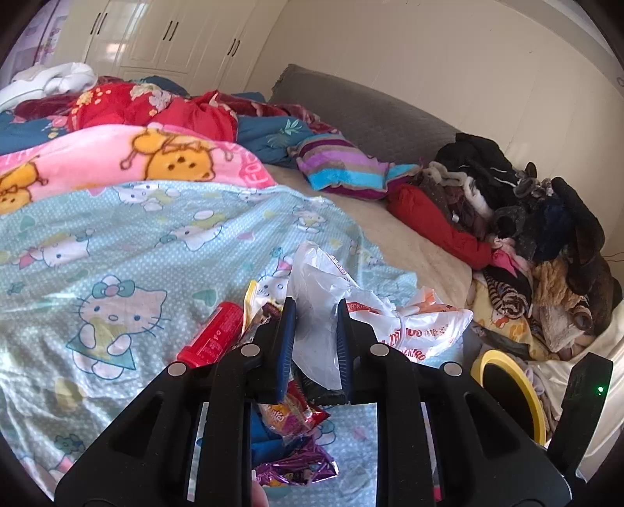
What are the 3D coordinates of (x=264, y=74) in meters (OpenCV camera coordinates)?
(-0.538, -1.996, 2.185)

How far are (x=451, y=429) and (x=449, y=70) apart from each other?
6.860 feet

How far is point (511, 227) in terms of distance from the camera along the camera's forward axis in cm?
72.7

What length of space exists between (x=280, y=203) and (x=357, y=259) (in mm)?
204

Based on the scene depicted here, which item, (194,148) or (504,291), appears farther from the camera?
(504,291)

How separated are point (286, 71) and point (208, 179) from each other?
6.740 ft

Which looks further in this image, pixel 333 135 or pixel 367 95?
pixel 367 95

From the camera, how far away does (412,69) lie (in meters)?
1.377

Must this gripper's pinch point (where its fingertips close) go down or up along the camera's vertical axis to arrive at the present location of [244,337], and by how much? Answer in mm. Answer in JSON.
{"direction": "down", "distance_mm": 46}

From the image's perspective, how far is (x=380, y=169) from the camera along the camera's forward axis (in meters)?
0.926

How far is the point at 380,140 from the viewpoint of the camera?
147.3 centimetres

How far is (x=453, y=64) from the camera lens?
117.9cm

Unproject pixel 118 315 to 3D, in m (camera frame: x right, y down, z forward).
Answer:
(-0.186, 0.064, 0.169)

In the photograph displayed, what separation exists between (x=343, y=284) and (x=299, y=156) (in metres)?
0.713

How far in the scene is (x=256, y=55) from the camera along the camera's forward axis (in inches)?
84.47

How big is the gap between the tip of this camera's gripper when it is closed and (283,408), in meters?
0.087

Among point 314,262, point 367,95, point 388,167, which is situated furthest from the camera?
point 367,95

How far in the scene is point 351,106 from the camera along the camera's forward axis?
154.6 cm

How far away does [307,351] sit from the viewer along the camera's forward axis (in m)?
0.123

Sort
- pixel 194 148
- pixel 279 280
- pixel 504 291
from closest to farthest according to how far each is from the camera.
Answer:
pixel 279 280 < pixel 194 148 < pixel 504 291

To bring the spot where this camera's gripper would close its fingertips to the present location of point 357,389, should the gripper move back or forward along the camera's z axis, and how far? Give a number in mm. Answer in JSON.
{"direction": "back", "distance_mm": 66}

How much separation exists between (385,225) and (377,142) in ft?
3.313

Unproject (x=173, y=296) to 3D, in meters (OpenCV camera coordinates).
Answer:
(-0.148, 0.052, 0.224)

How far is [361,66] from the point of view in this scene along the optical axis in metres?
1.601

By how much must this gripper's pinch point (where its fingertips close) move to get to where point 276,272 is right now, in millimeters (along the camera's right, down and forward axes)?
(-48, -1, 201)

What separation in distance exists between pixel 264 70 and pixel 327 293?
2981mm

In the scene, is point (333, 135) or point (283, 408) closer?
point (283, 408)
